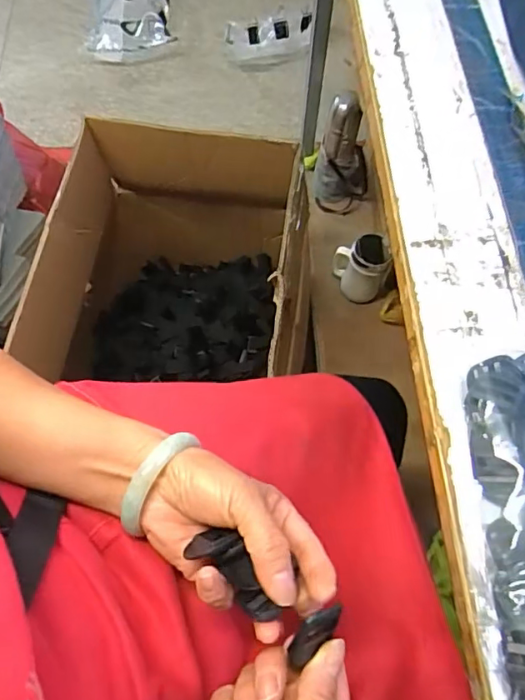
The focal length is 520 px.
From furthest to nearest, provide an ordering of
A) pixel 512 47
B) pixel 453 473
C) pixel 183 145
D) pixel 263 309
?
pixel 263 309 > pixel 183 145 > pixel 512 47 > pixel 453 473

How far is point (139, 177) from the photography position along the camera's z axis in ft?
2.95

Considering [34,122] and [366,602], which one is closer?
[366,602]

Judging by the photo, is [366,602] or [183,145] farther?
[183,145]

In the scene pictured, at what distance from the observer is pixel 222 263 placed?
45.21 inches

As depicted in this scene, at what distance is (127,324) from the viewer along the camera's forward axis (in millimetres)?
1013

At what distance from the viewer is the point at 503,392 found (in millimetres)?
345

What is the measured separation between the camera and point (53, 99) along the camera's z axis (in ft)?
4.78

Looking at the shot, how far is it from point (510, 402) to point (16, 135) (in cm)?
103.3

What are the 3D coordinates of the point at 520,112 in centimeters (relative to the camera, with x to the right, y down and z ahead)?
(23.7, -21.9, 48.3)

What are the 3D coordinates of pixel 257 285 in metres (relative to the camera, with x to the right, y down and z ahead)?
(-0.010, -0.123, 1.001)

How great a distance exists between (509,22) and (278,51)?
1133mm

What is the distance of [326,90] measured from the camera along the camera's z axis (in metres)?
1.62

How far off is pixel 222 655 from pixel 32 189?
3.166 ft

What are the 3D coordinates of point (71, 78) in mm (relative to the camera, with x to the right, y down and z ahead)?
(-551, -782, 1513)

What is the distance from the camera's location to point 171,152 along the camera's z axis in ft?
2.70

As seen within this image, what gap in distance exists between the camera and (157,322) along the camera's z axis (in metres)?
1.01

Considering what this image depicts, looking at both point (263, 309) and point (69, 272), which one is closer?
point (69, 272)

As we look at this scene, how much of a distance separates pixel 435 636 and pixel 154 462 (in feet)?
0.92

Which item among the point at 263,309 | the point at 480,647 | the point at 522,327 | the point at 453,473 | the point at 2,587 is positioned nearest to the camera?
the point at 2,587

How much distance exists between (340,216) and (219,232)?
277 millimetres

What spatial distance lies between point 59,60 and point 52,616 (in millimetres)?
1656

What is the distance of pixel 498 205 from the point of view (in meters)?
0.45
